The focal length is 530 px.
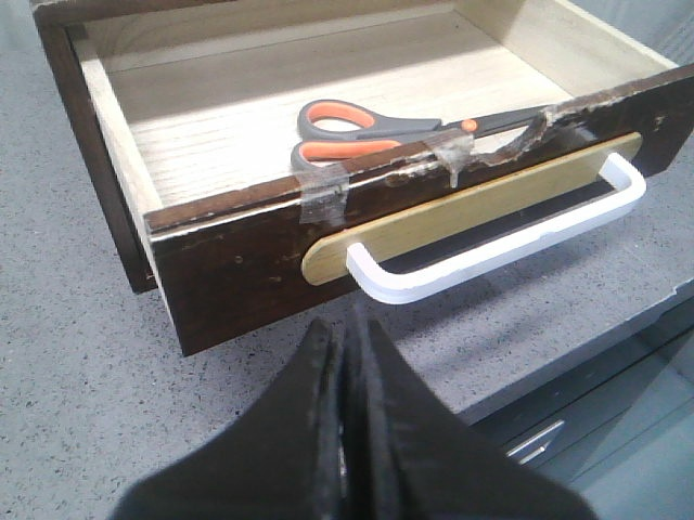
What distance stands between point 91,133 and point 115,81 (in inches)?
3.08

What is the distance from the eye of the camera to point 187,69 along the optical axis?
0.379m

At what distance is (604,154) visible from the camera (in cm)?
27.6

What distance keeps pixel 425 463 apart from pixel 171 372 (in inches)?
12.44

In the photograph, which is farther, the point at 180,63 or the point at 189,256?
the point at 180,63

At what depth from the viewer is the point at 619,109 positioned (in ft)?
0.852

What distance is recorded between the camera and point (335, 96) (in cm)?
37.2

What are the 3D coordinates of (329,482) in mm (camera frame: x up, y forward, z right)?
(-30, 66, -2)

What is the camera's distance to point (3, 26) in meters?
0.629

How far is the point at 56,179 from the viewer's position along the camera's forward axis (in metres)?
0.479

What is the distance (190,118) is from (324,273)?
0.171 metres

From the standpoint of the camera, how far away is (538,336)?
380 mm

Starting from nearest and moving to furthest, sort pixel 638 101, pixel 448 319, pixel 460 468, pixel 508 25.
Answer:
pixel 460 468 → pixel 638 101 → pixel 448 319 → pixel 508 25

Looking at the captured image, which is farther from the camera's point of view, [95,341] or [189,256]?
[95,341]

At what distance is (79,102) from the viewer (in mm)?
287

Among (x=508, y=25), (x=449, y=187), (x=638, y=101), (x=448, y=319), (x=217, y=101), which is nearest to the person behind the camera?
(x=449, y=187)

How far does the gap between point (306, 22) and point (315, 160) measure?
6.20 inches

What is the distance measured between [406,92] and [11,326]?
12.52 inches

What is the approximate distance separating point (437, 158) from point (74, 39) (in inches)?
7.54

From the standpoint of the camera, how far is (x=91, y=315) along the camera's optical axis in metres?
0.376

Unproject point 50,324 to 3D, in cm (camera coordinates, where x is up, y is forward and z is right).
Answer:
(-6.1, 37.0, -20.5)

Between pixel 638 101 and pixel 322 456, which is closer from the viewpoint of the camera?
pixel 322 456

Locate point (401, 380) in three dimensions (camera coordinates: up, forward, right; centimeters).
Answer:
(-2.4, 9.0, 0.9)
